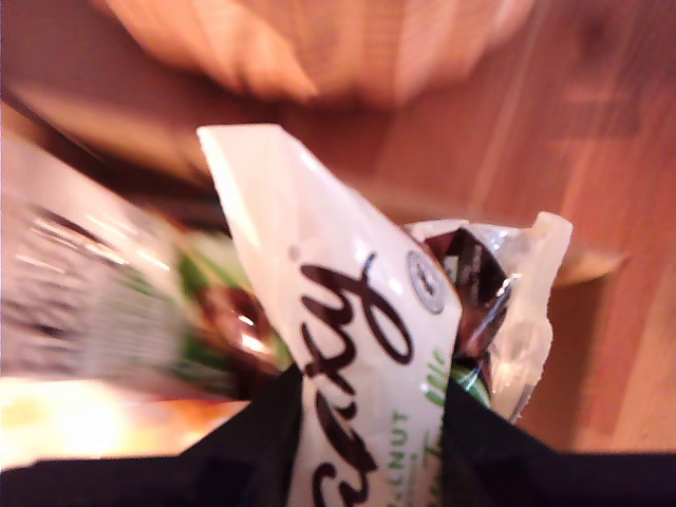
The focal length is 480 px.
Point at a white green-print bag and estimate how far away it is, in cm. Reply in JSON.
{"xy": [349, 350], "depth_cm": 8.3}
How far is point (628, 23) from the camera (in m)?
0.22
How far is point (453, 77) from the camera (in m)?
0.22
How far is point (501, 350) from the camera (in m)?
0.13
